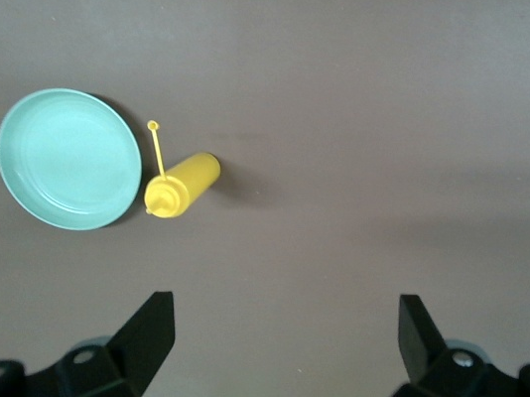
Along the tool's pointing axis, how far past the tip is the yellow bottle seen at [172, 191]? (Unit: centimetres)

24.2 centimetres.

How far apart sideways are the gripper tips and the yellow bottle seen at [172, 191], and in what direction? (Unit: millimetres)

Left by 137 millimetres.

